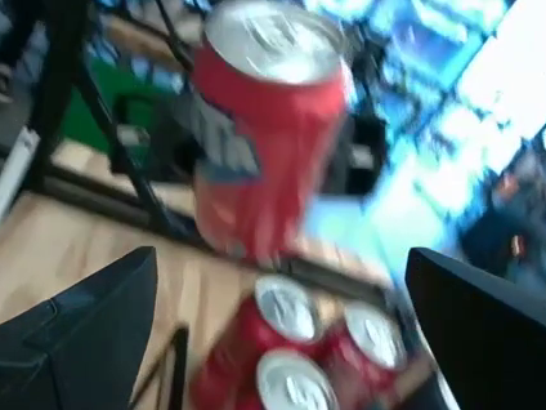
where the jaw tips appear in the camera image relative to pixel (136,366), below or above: above
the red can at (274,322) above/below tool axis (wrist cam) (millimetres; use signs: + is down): 126
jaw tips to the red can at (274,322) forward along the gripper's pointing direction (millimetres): 142
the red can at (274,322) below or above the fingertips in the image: below
